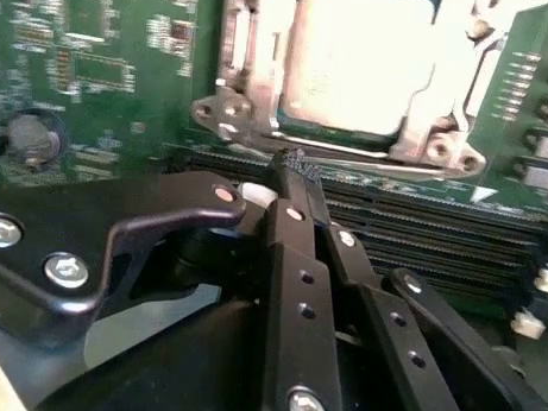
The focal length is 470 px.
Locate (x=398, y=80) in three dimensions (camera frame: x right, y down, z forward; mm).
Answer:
(39, -39, 148)

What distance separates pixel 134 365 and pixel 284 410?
0.022 metres

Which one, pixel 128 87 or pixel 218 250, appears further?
pixel 128 87

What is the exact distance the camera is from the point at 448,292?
190 mm

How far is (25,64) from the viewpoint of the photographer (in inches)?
6.74

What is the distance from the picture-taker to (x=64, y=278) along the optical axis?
70mm

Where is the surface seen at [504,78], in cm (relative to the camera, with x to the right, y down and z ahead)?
(7.2, -4.0, 15.0)

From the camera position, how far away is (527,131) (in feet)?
0.513

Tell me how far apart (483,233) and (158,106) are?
0.418 ft

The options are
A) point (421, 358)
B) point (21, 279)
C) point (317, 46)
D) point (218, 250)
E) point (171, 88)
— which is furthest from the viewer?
point (171, 88)

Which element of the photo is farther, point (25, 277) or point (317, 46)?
point (317, 46)

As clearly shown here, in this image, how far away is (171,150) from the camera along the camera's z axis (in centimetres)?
17.9

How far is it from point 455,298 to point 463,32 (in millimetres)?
103

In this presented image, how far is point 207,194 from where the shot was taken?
111mm

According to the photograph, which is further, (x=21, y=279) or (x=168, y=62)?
(x=168, y=62)

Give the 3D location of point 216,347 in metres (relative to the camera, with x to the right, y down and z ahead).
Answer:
(-0.009, 0.023, 0.076)

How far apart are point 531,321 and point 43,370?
164mm

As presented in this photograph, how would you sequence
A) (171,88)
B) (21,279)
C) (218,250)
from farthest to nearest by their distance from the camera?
1. (171,88)
2. (218,250)
3. (21,279)

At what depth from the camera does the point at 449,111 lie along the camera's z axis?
0.152 metres

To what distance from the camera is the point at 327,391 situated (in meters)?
0.068

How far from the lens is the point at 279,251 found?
10.0cm

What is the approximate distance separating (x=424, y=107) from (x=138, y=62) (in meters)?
0.099
